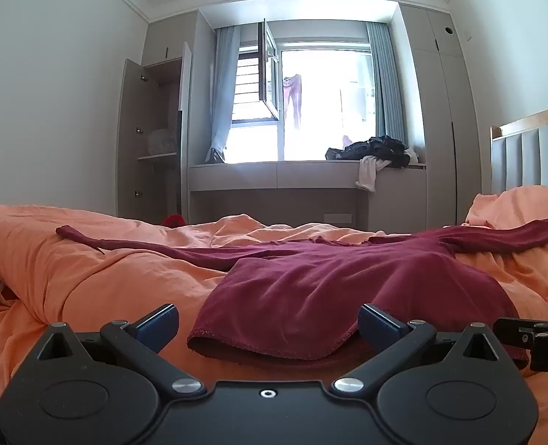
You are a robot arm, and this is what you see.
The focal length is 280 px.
Q1. What's the depth of the point at (x=172, y=167) in this frame?
A1. roughly 2.55 metres

Q2. Estimate the distance from the camera to the point at (x=244, y=228).
A2. roughly 0.91 metres

Q3. Is the point at (x=310, y=194) or is the point at (x=341, y=183) the farther one from the camera?
A3. the point at (x=310, y=194)

Q4. I want to know how far the point at (x=132, y=148) is from the camera.
A4. roughly 2.13 metres

Q5. In this picture, how far from the camera is the point at (x=378, y=133)?
A5. roughly 2.38 metres

Q6. 0.9 metres — is the point at (x=400, y=96) closer than that to the camera? Return a boolean.
A6. false

Q7. Measure how far the point at (x=172, y=167) and the point at (x=341, y=183) are from each other.
A7. roughly 1.60 metres

